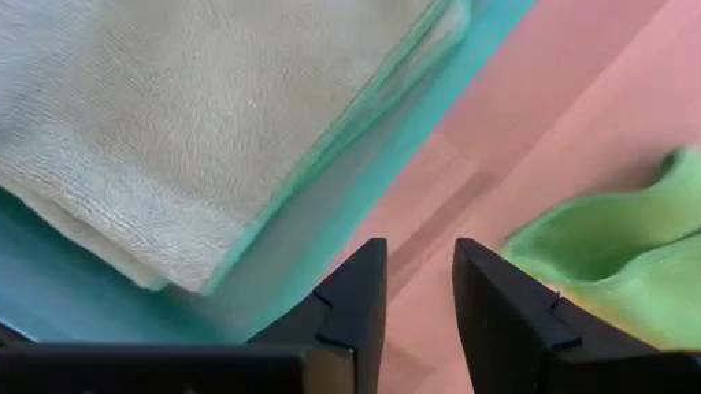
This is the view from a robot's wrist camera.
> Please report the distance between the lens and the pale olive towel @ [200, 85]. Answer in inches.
7.9 inches
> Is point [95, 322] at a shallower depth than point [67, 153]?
no
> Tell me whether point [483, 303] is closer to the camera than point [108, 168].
yes
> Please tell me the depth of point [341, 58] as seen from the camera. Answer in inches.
7.9 inches
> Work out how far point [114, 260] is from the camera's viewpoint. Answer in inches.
9.0 inches
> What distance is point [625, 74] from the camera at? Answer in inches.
8.0 inches
